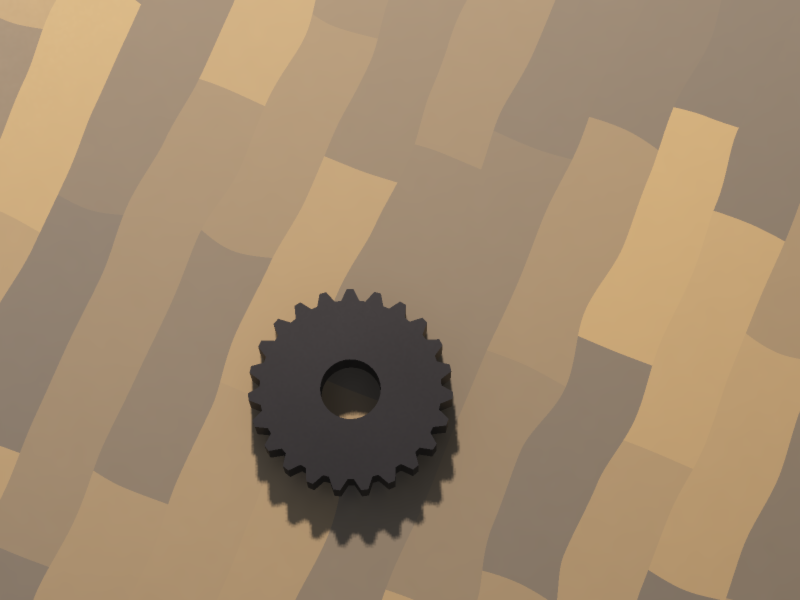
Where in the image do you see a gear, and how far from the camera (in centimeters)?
(329, 352), 55.3 centimeters

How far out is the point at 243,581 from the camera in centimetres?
55.1

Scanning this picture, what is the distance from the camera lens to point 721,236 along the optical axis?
1.863ft

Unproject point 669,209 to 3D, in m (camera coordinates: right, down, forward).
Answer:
(0.061, -0.020, 0.569)

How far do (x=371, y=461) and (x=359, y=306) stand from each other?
3.4 centimetres

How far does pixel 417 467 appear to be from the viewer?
549 millimetres

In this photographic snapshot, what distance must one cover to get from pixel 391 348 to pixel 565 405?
4.1 cm

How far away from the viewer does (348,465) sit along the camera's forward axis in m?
0.55

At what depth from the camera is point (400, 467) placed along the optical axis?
55.2 centimetres

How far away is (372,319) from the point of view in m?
0.55

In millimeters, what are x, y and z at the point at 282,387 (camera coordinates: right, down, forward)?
(-26, 19, 551)

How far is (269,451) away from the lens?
0.55 meters

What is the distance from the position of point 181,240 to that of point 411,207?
0.05m

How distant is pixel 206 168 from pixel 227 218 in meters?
0.01

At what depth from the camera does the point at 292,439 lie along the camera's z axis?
548 mm
